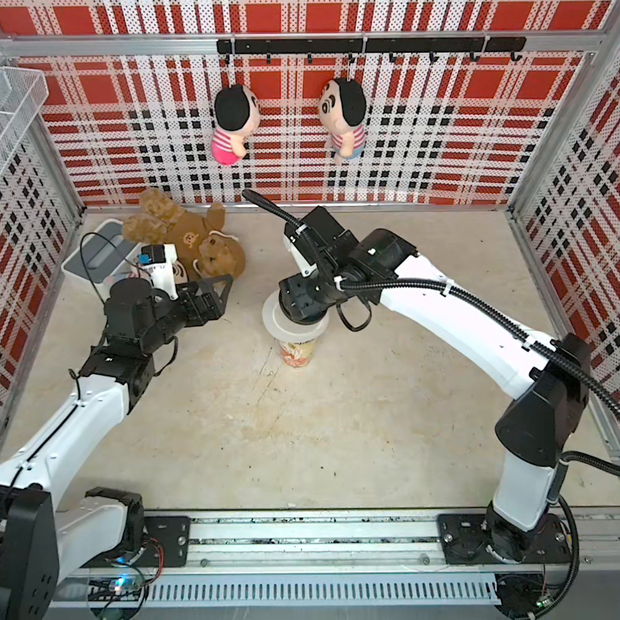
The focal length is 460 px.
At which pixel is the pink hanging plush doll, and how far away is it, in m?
(238, 113), 0.939 m
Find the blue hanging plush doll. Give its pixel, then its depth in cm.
(342, 101), 93.4 cm
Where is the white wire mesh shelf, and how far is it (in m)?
(6, 103), 0.900 m
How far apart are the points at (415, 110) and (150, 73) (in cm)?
59.9
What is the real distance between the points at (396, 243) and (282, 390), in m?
0.478
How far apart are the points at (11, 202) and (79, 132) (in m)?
0.228
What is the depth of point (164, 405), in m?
0.915
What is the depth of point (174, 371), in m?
0.946
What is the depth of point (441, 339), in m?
0.532
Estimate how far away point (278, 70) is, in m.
0.986
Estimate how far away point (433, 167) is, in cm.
121.0
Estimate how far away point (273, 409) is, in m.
0.895
